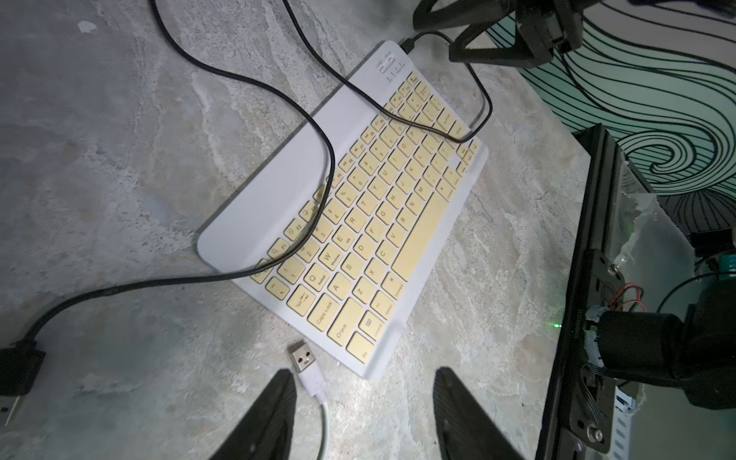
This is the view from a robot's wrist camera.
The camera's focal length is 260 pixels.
teleop check: sideways distance from claw to the loose white USB plug at [306, 363]? [meters]
Answer:
0.038 left
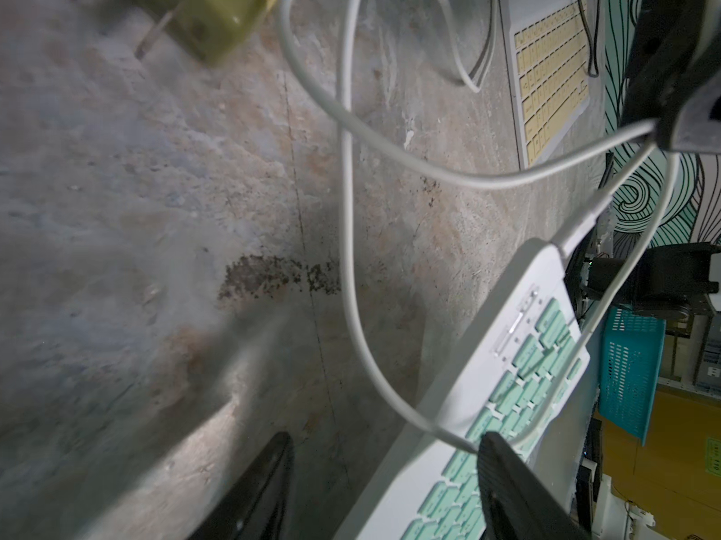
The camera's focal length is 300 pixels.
teleop check: sideways distance from claw to the white connector at [577, 230]? [meters]
Answer:
0.076 right
